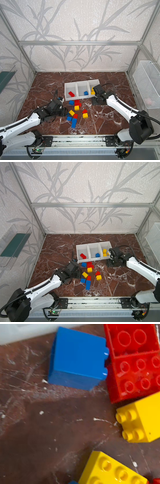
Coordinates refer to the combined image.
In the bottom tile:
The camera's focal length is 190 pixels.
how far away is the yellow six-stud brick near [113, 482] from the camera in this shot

15.3 cm

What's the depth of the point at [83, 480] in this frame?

15.5 cm

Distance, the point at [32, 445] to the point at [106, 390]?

8.3 cm

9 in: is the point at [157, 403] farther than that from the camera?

no

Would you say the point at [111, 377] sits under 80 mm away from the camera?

no

